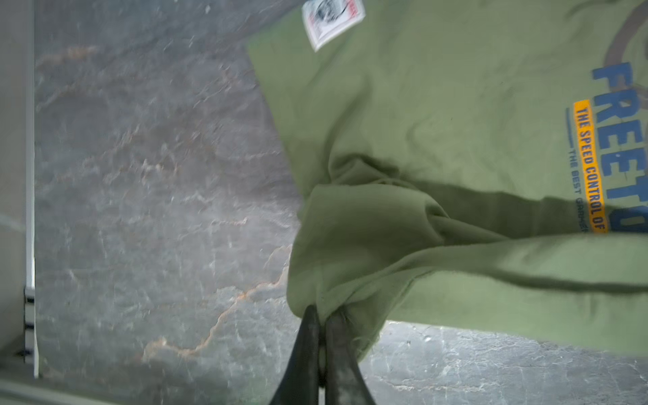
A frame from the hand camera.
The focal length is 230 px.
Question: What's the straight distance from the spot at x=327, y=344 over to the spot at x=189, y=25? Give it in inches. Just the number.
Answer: 10.5

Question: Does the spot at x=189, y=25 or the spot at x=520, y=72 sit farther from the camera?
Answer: spot at x=189, y=25

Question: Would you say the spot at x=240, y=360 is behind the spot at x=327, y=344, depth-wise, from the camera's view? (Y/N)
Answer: Y

